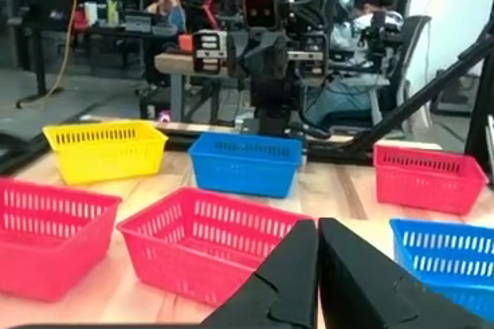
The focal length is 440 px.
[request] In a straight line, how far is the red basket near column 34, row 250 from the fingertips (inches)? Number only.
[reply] 12.3
